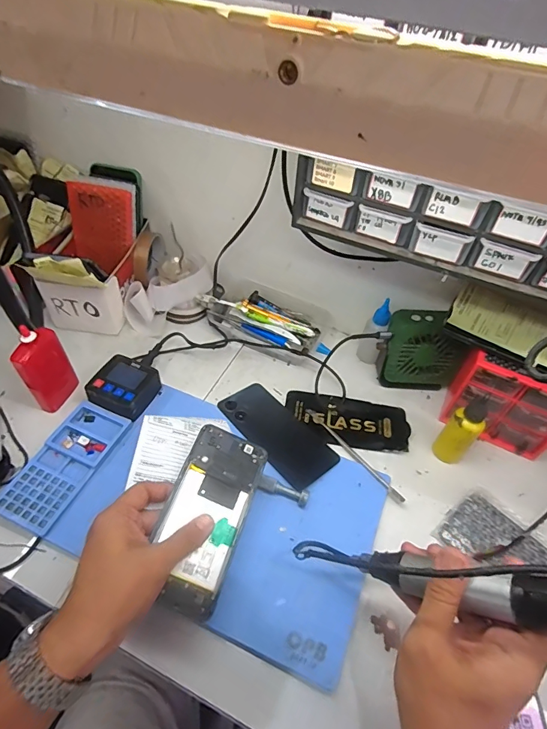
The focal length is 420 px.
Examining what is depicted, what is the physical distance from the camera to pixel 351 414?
55.9 cm

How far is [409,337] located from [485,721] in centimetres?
37.9

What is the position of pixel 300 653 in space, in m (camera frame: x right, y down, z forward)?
(0.024, 0.260, 0.379)

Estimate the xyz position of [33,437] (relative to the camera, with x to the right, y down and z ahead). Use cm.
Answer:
(-29.4, 9.0, 51.5)

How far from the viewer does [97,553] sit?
0.332 metres

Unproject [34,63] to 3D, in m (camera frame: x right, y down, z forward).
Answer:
(-0.116, -0.146, 0.204)

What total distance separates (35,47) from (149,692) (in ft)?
2.013

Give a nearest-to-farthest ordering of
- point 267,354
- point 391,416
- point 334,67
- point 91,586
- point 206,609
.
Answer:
point 334,67
point 91,586
point 206,609
point 391,416
point 267,354

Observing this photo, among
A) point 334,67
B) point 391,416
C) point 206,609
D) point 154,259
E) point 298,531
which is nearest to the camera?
point 334,67

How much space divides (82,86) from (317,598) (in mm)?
438

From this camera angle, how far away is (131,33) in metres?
0.178

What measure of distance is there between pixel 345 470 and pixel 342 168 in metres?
0.325

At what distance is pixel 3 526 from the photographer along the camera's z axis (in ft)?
1.491

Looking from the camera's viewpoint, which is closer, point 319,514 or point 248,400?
point 319,514

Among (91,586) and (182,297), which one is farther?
(182,297)

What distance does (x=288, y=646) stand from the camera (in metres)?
0.381

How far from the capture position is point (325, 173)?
1.266 feet

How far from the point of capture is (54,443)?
48.7cm

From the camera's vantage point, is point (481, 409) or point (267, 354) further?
point (267, 354)

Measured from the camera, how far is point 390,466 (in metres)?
0.516

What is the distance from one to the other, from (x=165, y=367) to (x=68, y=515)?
223mm

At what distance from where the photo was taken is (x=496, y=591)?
28.1cm

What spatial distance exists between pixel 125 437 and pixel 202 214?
0.414 metres
